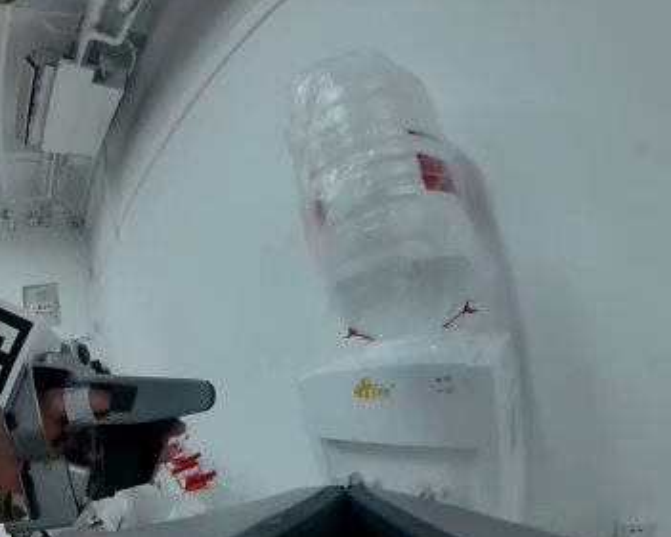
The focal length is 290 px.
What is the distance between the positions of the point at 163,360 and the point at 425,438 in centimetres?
176.0

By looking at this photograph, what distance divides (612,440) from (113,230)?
3367 millimetres

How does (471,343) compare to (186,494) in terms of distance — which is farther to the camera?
(186,494)

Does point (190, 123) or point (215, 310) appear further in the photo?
point (190, 123)

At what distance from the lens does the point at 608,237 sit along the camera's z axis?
399 millimetres

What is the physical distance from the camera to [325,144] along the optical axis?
1.482ft

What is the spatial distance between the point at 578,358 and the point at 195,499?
116.4 cm

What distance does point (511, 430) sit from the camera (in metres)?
0.313

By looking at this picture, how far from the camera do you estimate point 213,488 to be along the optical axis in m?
0.782

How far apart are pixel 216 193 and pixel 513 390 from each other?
3.898 ft

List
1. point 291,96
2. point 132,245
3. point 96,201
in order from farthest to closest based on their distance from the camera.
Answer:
point 96,201
point 132,245
point 291,96

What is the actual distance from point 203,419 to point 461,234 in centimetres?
142.9

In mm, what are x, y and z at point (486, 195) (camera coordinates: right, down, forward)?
(294, -155, 543)

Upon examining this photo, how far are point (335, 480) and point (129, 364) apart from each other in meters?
2.592

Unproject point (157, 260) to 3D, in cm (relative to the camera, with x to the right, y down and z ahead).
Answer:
(-102.9, -8.3, 157.3)

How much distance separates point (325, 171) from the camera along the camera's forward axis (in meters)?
0.457

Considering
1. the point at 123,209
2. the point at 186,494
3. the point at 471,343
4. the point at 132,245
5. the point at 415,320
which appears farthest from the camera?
the point at 123,209

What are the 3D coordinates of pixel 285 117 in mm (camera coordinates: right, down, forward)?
(-90, -277, 520)

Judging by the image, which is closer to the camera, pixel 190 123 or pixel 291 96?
pixel 291 96

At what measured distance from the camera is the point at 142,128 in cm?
195.7

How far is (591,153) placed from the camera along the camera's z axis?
1.390 ft

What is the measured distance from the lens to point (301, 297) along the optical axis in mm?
825

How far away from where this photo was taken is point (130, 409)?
0.513 feet
